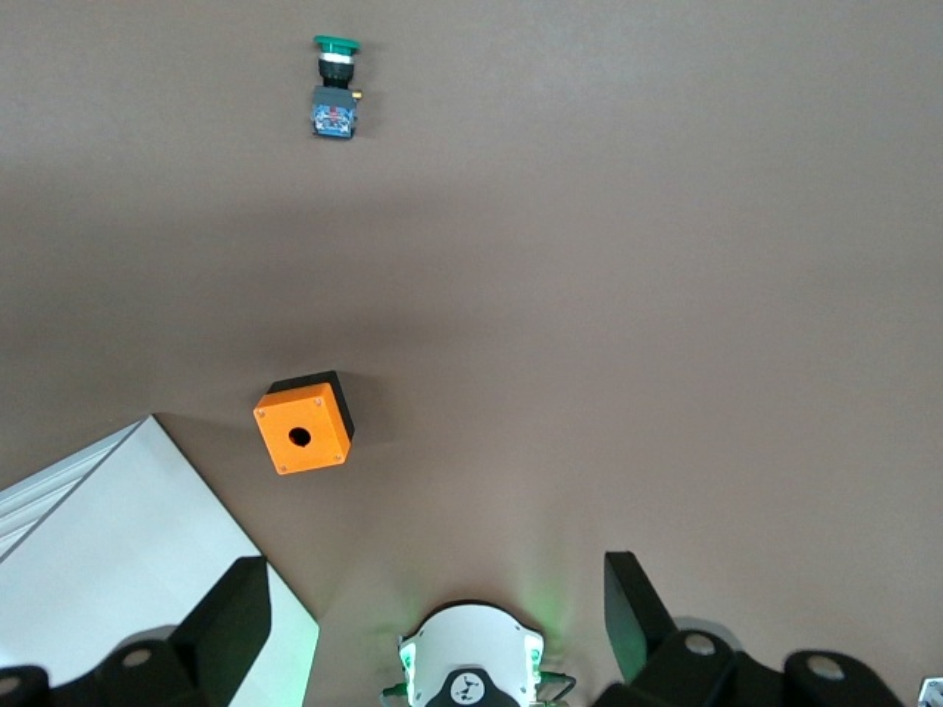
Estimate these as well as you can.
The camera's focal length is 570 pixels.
The straight-line distance between the gripper tips and the orange box located at (302, 416) is 42.1 cm.
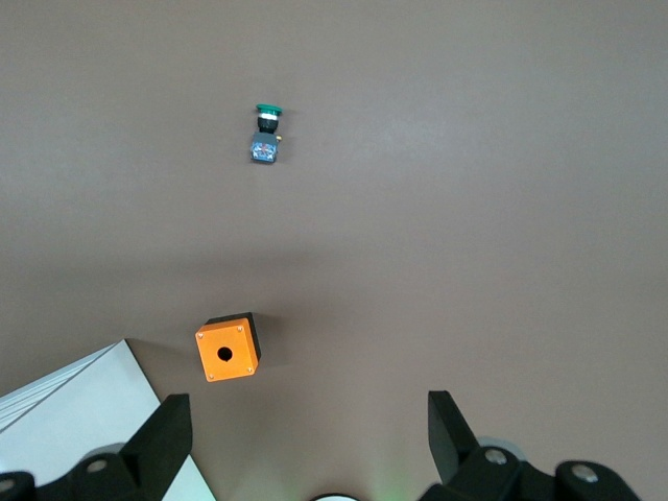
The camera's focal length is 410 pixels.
The straight-line distance between the gripper tips and the orange box located at (228, 344) is 44.9 cm.
